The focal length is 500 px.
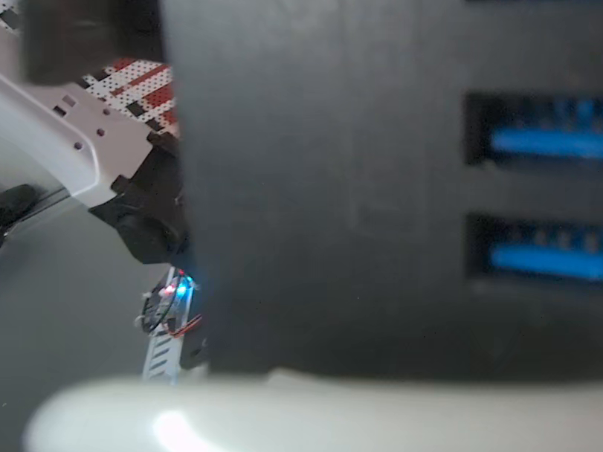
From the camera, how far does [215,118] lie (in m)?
0.058

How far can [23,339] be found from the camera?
737mm

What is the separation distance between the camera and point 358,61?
49 mm

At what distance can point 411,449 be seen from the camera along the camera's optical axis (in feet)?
0.154

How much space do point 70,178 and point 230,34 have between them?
0.440 meters

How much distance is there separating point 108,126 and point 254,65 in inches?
16.85

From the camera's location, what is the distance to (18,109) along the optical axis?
425 millimetres

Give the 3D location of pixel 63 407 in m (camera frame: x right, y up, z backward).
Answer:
(-0.023, -0.017, -0.066)

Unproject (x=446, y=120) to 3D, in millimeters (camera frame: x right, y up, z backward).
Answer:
(14, 9, -46)

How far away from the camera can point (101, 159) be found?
447 mm

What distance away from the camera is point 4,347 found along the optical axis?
0.752 m

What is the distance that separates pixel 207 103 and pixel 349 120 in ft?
0.054

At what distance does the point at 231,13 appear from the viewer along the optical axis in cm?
5.4

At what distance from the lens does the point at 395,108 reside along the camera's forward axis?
0.157 feet

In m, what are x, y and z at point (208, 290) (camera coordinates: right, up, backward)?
(-0.009, -0.006, -0.065)

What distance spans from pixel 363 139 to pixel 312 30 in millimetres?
11
